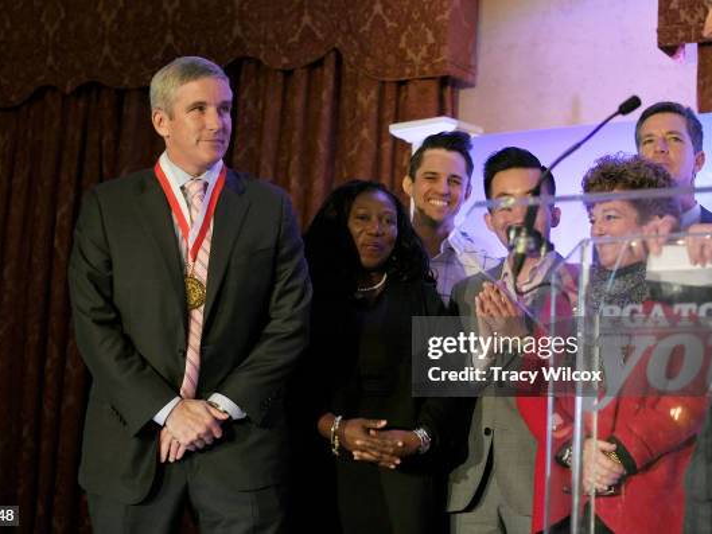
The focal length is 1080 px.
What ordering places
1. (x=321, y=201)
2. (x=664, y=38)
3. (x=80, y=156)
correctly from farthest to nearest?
1. (x=80, y=156)
2. (x=321, y=201)
3. (x=664, y=38)

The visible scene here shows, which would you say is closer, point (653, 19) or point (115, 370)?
point (115, 370)

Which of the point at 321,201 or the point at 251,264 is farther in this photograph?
the point at 321,201

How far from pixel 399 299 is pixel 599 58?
5.74ft

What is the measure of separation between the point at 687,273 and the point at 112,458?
1565 millimetres

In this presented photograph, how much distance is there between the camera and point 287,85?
495 centimetres

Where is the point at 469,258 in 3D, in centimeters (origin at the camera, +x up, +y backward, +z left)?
(2, -216, -23)

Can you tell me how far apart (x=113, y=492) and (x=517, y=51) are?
8.88 feet

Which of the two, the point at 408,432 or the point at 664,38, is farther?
the point at 664,38

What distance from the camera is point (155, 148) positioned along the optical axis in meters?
5.31

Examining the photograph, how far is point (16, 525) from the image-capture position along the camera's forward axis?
211 inches

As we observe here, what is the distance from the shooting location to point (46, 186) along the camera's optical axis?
5.58 metres

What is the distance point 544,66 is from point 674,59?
1.97 feet

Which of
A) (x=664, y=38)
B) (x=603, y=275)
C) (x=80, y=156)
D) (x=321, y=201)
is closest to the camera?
(x=603, y=275)

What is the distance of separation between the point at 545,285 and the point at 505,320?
2.05ft

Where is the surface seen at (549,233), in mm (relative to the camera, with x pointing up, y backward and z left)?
(57, -1846, -330)

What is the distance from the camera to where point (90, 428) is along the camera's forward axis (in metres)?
2.71

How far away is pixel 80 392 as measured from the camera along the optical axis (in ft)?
17.3

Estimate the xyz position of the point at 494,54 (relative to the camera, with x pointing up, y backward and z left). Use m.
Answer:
(0.90, -4.56, -0.58)

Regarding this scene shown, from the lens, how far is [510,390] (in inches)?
103

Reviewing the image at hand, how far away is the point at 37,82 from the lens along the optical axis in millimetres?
5571

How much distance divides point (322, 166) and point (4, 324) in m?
2.04

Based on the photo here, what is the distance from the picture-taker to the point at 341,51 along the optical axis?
185 inches
